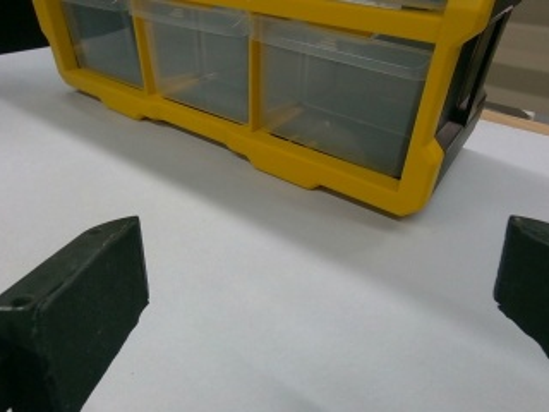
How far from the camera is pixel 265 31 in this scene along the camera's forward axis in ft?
0.75

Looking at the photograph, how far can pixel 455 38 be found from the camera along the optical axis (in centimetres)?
16.9

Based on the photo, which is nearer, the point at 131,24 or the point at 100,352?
the point at 100,352

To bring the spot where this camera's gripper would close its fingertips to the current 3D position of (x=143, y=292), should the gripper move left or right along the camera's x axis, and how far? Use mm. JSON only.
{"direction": "left", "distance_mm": 45}

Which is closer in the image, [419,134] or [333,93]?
[419,134]

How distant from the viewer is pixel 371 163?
24.0 cm

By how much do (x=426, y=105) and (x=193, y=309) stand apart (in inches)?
6.14

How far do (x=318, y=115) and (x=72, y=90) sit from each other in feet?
1.01

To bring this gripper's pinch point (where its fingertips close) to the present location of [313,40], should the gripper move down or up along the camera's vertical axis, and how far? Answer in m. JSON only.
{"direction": "up", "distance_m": 0.101}

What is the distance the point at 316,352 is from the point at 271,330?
22 millimetres

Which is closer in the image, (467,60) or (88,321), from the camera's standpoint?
(88,321)

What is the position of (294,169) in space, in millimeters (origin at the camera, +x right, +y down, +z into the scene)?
(14, -26, 261)

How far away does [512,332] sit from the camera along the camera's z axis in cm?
16.9

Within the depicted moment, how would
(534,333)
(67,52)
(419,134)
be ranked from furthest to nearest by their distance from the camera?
(67,52)
(419,134)
(534,333)

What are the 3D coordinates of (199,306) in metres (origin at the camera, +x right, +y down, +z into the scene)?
(-0.035, 0.048, 0.179)

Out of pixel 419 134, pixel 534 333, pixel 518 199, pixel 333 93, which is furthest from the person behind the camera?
pixel 518 199

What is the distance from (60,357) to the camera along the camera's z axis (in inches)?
2.47

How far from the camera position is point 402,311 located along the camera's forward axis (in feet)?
0.58

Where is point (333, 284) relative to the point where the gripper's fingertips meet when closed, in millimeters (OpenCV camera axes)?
(18, 34, 80)

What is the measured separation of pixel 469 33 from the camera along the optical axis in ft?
0.55

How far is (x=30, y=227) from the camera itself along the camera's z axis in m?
0.23

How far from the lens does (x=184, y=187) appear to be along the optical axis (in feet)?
0.86

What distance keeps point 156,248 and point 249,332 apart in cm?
7.8

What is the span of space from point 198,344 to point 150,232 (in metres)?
0.09

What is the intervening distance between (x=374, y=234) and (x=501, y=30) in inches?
6.30

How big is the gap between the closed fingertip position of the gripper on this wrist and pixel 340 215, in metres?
0.13

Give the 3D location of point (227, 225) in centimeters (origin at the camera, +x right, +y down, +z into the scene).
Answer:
(-2.9, 1.2, 22.9)
